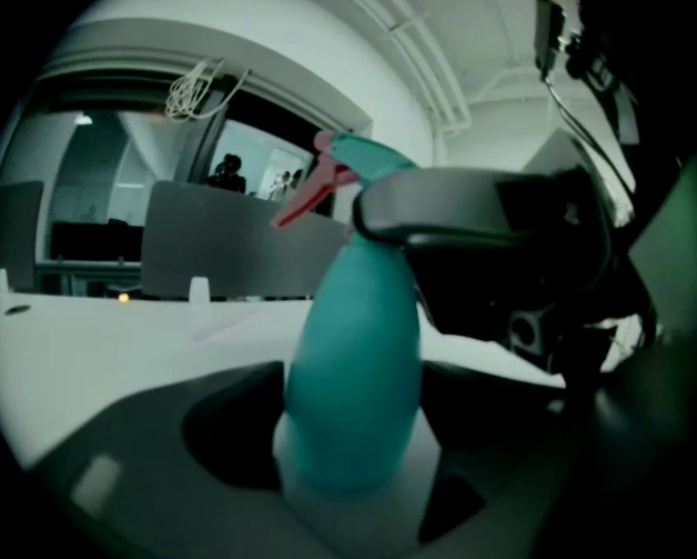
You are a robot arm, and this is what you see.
Q1. Distance of the spot at (340, 277) from the lens in cm?
A1. It's roughly 7.5 cm from the lens.

Q2. how far away is the spot at (219, 305) from the camera in this shot
Give it in cm.
A2. 31.4 cm or so.

Q3. At what distance from the camera does the spot at (290, 266) appear in cm?
A3. 42.1 cm or so.

Q4. Is the spot at (420, 226) at a shallower depth than the spot at (334, 253)?
A4. yep

Q5. How far does the camera sit from the spot at (291, 307) in cm?
A5. That's 39.4 cm.

Q6. In this picture, how far from the camera is the spot at (356, 265) in cm?
A6. Approximately 7.4 cm.

